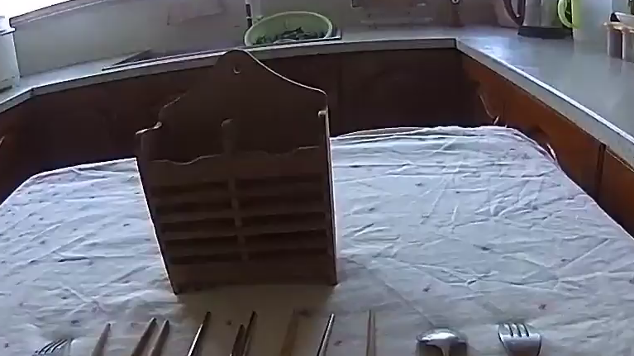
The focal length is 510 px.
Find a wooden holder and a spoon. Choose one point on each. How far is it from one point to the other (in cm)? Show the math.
Wooden holder: at (233, 160), depth ≈ 37.0 cm
Spoon: at (436, 339), depth ≈ 33.9 cm
Offset across the image ≈ 19.2 cm
Depth offset = 37.0 - 33.9 = 3.1 cm
Total distance = sqrt(offset across the image^2 + depth offset^2) = sqrt(19.2^2 + 3.1^2) = 19.4 cm
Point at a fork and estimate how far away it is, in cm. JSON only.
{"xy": [522, 343], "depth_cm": 31.4}
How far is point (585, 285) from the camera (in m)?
0.38
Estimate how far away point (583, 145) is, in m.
0.70
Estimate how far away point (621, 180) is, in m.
0.59
